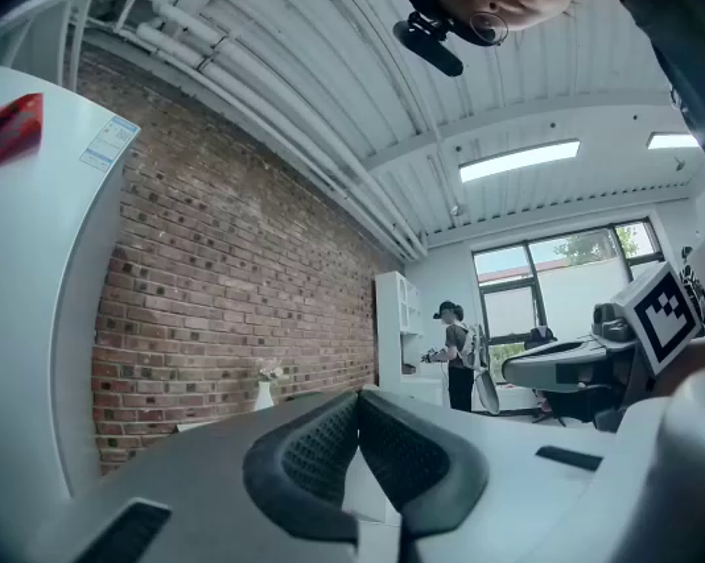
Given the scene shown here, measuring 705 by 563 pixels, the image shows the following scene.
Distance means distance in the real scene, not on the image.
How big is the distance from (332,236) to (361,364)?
129.6cm

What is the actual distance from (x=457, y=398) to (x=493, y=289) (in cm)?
214.4

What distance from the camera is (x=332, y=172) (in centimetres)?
166.0

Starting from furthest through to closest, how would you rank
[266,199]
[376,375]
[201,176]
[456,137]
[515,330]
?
[515,330] → [376,375] → [456,137] → [266,199] → [201,176]

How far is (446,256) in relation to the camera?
335.9 centimetres

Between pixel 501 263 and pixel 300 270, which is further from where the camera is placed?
pixel 501 263

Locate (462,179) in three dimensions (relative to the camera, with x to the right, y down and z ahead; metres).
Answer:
(1.080, -1.021, 1.730)

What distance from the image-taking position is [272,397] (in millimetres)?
1043

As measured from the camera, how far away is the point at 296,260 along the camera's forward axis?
1.467 m

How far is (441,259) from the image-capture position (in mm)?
3399

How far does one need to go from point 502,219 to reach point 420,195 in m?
1.614

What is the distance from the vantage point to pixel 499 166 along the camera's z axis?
148.1 cm

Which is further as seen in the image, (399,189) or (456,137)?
(399,189)

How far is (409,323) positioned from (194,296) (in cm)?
215.6

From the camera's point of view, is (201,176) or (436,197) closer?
(201,176)

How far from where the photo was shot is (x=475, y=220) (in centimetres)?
304.0

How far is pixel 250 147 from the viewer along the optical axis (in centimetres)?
125.5

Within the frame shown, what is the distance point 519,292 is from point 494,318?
0.636 m

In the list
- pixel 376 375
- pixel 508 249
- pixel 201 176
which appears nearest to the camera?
pixel 201 176

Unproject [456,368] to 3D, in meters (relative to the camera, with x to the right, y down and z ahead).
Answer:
(1.078, 0.899, 1.825)

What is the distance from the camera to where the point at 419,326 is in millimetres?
2643

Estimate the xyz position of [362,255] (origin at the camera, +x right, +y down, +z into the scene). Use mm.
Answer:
(116, -314, 2353)

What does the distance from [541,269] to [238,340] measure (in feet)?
13.711
